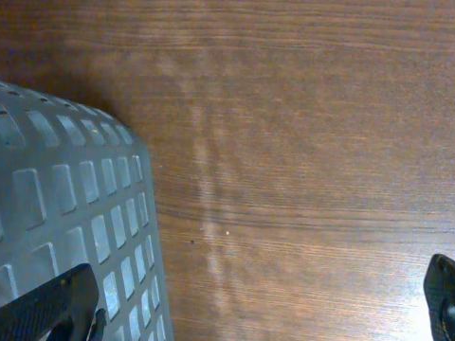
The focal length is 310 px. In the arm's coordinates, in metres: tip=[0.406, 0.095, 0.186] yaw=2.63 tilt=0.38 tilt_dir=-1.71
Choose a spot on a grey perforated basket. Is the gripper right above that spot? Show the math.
Grey perforated basket: pixel (51, 194)
Going straight down, the gripper lands at: (282, 185)
Error right in the image: about -0.107 m
Error up in the image: about 0.015 m (measured parallel to the ground, though from here the point appears below the landing spot)
Image right, in the arm's axes = (cos(yaw), sin(yaw)) = (cos(2.63), sin(2.63)) = (-0.872, 0.490)
Image up, in the arm's axes = (-sin(yaw), cos(yaw)) = (-0.490, -0.872)
Move = error right * image right + error up * image up = -0.107 * (-0.872, 0.490) + 0.015 * (-0.490, -0.872) = (0.086, -0.066) m
Goal = tip + move = (0.406, 0.095) + (0.086, -0.066) = (0.492, 0.029) m
Distance to move = sqrt(0.086^2 + (-0.066)^2) = 0.108 m
Lined up (within 0.02 m)? 0.108 >= 0.02, so no
